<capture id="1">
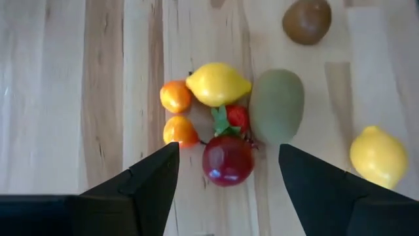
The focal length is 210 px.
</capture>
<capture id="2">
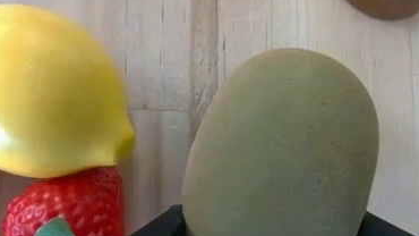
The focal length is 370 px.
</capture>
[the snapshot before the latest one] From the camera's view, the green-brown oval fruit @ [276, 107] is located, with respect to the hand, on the right.
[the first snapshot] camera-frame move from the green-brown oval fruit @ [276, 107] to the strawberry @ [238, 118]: 0.032 m to the left, 0.010 m down and 0.013 m forward
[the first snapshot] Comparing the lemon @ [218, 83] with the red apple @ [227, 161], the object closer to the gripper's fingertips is the red apple.
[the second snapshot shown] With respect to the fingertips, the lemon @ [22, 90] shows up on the left side of the frame.
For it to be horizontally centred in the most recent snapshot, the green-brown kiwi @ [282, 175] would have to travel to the left.
